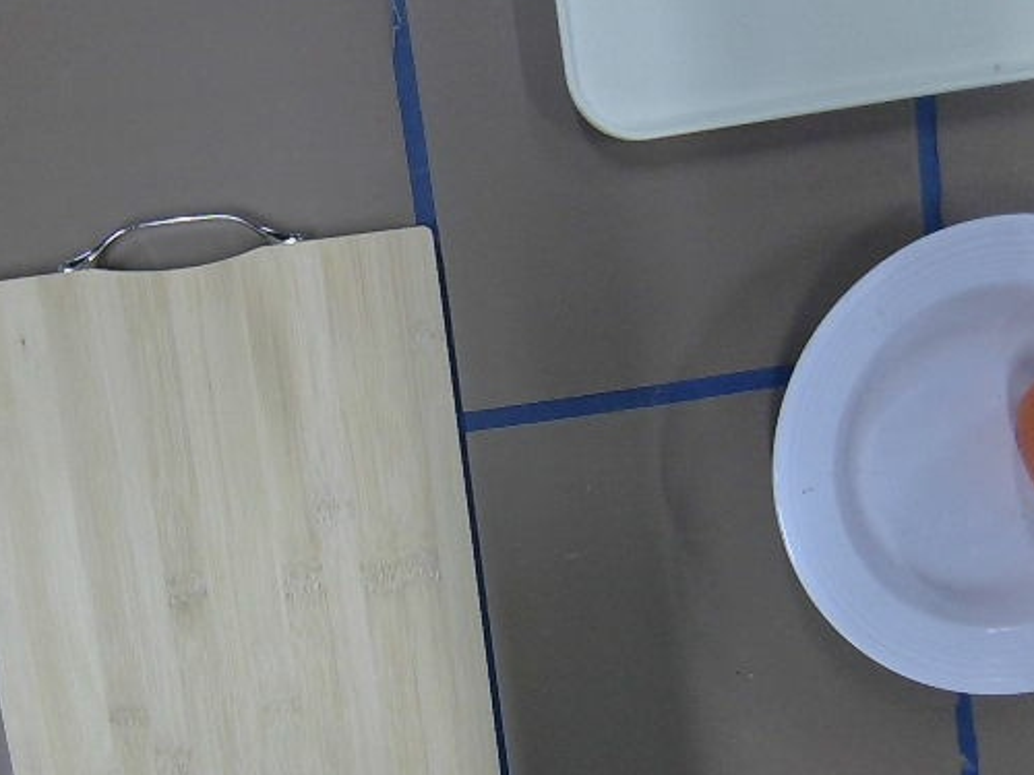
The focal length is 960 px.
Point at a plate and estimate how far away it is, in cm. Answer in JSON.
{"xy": [925, 544], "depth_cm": 46.7}
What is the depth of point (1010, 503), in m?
0.469
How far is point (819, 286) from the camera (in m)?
0.462
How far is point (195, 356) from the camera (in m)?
0.463
